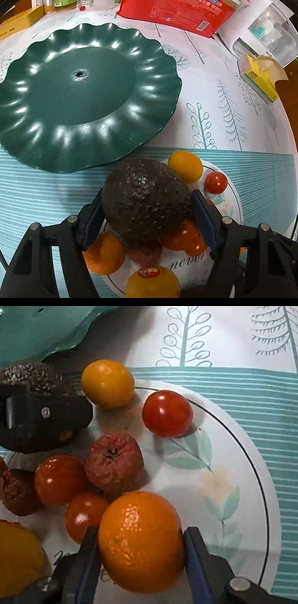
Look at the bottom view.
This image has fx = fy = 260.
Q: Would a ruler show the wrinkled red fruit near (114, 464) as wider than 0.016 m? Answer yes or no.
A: yes
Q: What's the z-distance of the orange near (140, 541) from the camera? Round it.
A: 0.10 m
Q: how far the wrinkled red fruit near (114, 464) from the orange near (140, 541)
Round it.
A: 0.05 m
